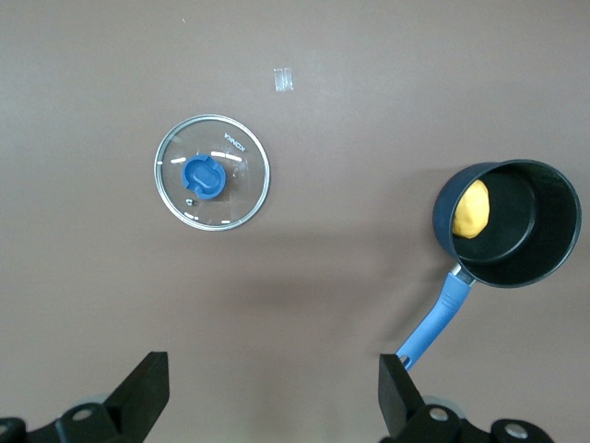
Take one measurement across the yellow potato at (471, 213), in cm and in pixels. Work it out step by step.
Actual size: about 8.1 cm
Opposite edges: (466, 237), (480, 181)
Size in the image = sqrt((480 - 466)^2 + (237 - 181)^2) = 58 px
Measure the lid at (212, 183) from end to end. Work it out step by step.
Actual size: about 16.9 cm
Opposite edges: (212, 115), (212, 230)
Size in the image = 230 - 115 = 115 px
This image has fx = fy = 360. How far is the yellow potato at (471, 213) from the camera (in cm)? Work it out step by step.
Distance = focal length * actual size / size in the image = 360 * 8.1 / 58 = 50.3 cm
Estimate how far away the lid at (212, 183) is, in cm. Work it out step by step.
Distance = focal length * actual size / size in the image = 360 * 16.9 / 115 = 52.9 cm
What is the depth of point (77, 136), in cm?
52.7
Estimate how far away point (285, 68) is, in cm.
50.4
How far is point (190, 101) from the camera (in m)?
0.52
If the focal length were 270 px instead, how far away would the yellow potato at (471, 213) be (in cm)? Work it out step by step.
Distance = focal length * actual size / size in the image = 270 * 8.1 / 58 = 37.7 cm
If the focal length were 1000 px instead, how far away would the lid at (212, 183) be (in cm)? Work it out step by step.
Distance = focal length * actual size / size in the image = 1000 * 16.9 / 115 = 147.0 cm
